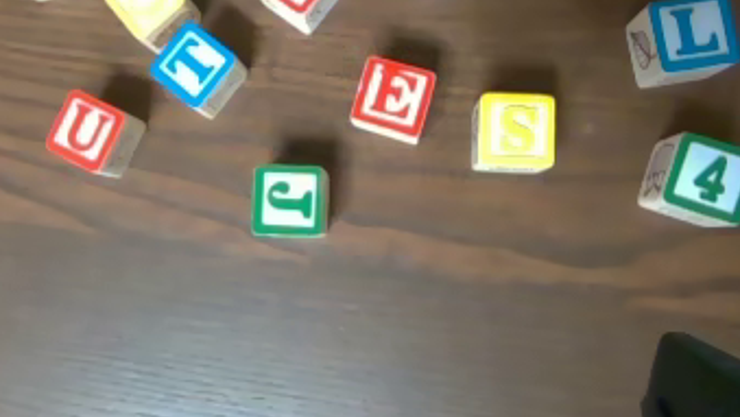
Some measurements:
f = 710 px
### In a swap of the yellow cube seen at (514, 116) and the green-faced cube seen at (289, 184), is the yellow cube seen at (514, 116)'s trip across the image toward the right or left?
left

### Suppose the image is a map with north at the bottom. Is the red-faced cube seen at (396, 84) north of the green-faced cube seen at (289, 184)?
no

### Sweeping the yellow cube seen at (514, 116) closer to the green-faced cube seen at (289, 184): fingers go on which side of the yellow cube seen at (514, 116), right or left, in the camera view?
right

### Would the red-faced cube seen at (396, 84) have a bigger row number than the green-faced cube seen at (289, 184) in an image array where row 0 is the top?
no

